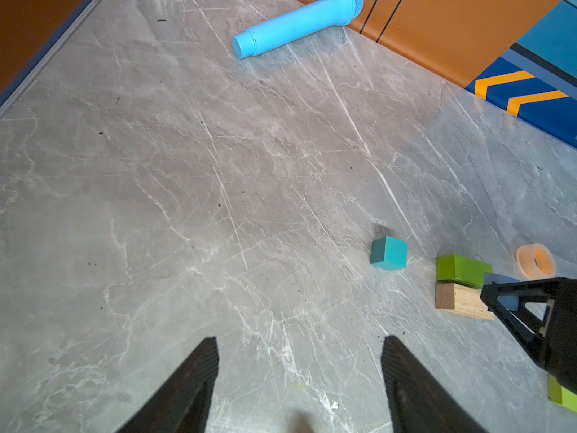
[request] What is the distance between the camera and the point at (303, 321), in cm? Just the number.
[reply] 26.4
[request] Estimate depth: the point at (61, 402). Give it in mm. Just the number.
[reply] 208
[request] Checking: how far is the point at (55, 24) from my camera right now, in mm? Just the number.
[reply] 325
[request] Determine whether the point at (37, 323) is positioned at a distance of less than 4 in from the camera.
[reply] no
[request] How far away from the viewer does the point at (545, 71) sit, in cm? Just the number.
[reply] 40.3
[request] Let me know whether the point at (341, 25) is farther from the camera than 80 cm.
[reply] no
